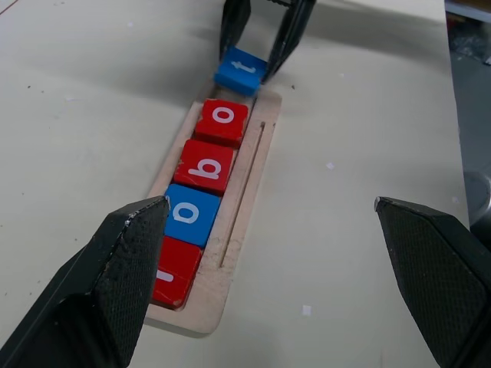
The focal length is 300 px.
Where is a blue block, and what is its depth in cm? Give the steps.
Pixel: (193, 207)
Edges: (179, 239), (195, 190)
Size in the image = √((195 - 179)² + (239 - 190)²) = 52 px
Physical size ≈ 3.0 cm
Depth = focal length · physical size / size in the image = 300 · 3.0 / 52 = 17.3 cm
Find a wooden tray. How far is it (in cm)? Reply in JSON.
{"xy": [200, 314], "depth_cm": 14.5}
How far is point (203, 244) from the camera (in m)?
0.158
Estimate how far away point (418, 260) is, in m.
0.078
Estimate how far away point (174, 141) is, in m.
0.197
